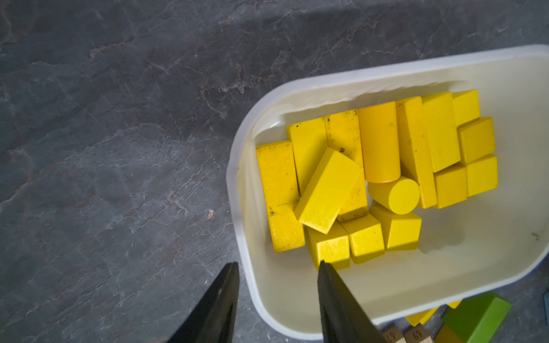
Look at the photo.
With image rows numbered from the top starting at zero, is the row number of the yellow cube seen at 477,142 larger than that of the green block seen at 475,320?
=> no
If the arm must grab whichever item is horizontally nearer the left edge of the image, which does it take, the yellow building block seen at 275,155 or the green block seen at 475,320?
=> the yellow building block
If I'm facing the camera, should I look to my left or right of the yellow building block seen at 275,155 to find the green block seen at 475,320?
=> left
